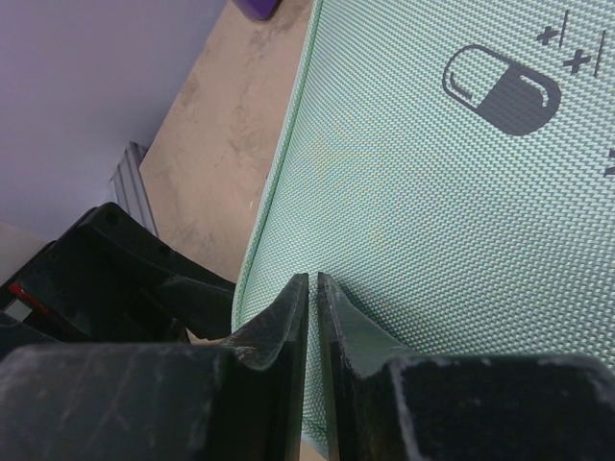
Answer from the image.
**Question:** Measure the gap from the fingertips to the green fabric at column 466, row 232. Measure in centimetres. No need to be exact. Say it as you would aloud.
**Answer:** six centimetres

